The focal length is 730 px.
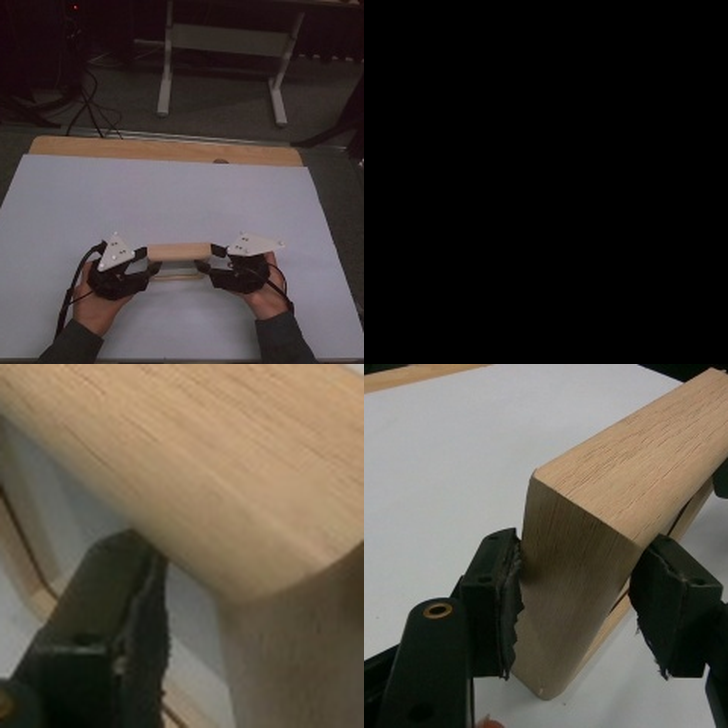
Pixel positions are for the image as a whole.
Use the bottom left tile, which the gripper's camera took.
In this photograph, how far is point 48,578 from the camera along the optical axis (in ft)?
0.631

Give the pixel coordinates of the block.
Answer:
[159,402]

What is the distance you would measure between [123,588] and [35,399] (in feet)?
0.102

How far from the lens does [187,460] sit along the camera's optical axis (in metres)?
0.080

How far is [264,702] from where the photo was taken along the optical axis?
3.53 inches

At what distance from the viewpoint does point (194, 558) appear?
80 mm

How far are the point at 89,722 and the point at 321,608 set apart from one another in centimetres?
2.6

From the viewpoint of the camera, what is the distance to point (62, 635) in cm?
7.3

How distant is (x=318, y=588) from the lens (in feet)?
0.237

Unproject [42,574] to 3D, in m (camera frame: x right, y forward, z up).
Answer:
(-0.036, 0.194, -0.008)

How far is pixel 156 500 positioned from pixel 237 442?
1.1cm

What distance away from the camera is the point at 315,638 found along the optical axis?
7.9 centimetres

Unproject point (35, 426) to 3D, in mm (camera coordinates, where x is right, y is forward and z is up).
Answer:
(-20, 104, 17)

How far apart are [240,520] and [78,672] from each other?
0.022 m

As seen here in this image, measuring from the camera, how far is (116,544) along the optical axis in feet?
0.301
